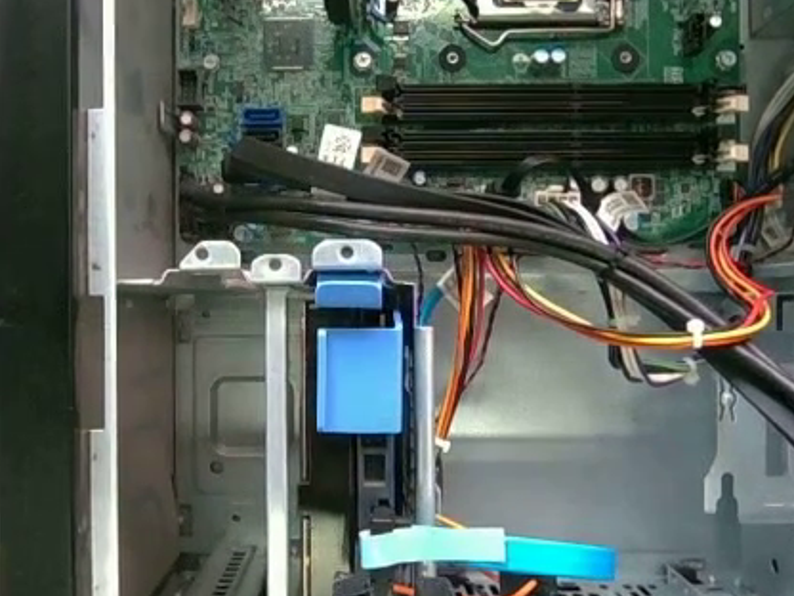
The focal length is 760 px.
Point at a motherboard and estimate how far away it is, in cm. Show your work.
Position in the image: (417, 12)
Endpoints: (178, 41), (739, 41)
Size in the image = 739 - 178 = 561 px
Physical size ~ 24.4 cm
Depth = focal length * physical size / size in the image = 760 * 24.4 / 561 = 33.1 cm
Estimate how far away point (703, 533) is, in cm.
34.1
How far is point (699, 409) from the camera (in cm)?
34.1
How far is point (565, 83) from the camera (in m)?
0.321
